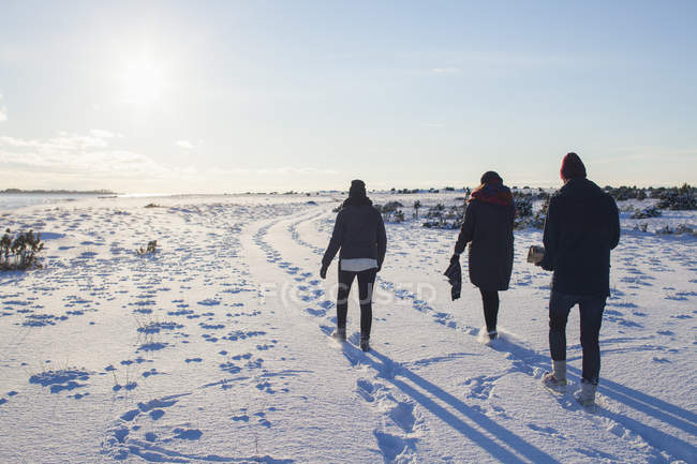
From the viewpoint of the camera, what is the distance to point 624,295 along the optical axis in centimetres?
727

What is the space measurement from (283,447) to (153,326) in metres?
3.52

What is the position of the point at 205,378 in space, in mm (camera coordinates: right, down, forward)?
(-1391, 1427, 3949)

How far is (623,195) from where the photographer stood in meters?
27.1

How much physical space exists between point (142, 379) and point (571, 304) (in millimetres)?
4014

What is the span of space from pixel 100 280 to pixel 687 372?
9.76 metres

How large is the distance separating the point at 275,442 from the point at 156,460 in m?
0.78

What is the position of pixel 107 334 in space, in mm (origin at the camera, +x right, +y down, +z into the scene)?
(-3095, 1323, 5227)

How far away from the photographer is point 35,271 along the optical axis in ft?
30.7

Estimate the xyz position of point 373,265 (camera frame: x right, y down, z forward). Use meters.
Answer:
(0.30, 0.40, 4.88)

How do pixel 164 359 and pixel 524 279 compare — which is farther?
pixel 524 279

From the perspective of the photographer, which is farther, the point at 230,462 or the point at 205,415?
the point at 205,415

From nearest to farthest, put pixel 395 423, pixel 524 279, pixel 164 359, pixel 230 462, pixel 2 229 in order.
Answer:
pixel 230 462, pixel 395 423, pixel 164 359, pixel 524 279, pixel 2 229

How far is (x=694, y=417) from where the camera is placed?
325cm

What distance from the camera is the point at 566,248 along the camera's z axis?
3463mm

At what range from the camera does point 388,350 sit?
481cm

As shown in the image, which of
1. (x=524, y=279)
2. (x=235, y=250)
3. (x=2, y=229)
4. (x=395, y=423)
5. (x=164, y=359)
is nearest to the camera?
(x=395, y=423)

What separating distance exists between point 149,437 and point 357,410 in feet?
5.17

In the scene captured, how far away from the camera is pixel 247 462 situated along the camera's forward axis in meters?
2.68

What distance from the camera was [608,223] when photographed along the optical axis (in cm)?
338

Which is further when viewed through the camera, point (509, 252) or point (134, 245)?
point (134, 245)

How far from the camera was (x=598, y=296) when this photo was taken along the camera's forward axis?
339 cm

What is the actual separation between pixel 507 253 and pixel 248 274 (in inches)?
244
